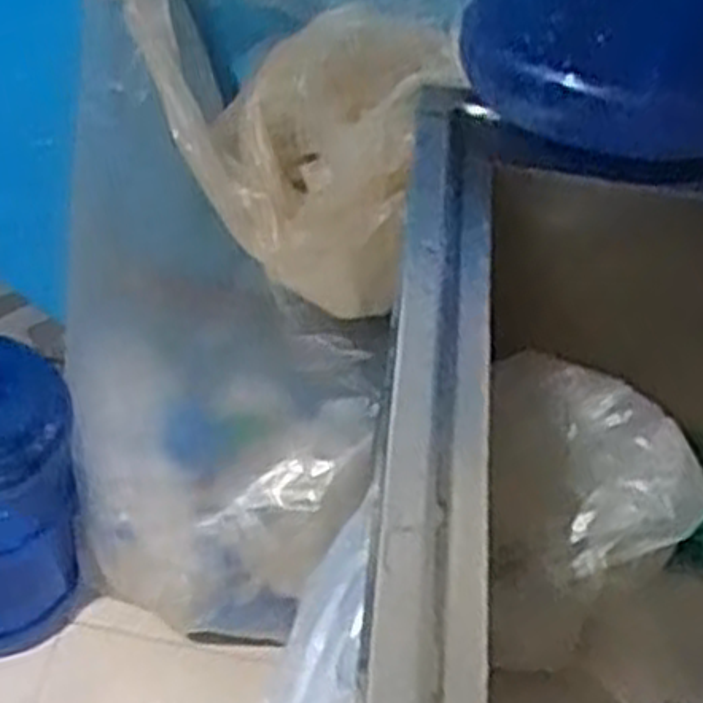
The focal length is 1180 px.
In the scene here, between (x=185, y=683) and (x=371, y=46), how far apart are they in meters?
0.927

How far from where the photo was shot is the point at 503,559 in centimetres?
88.3

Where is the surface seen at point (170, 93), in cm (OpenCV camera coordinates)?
(-18.1, -25.8, 117.2)

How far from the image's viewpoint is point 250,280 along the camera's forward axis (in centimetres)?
128.8

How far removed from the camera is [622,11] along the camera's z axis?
0.892 m

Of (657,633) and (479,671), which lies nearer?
(479,671)

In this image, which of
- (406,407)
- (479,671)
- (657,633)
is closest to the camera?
(479,671)

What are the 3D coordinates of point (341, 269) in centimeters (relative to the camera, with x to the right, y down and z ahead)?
(-1.1, -8.3, 120.5)

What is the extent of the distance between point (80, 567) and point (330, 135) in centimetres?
68.9

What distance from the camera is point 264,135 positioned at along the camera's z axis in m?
1.165

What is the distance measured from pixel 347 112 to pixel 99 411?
47.1cm

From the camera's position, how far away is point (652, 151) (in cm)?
99.1

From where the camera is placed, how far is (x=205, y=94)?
1181 mm

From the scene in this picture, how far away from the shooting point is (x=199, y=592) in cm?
151.1

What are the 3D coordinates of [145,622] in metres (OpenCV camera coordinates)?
(-0.277, 0.365, 1.566)

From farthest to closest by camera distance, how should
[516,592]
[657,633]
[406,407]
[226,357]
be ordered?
[226,357]
[657,633]
[516,592]
[406,407]

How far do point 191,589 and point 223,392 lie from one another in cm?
30.5

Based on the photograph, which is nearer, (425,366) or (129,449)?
(425,366)

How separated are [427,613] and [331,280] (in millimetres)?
656

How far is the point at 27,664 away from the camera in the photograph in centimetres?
160.8

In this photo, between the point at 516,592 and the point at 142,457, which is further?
the point at 142,457

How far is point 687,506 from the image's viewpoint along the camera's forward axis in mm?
809

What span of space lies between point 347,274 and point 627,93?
0.361 m
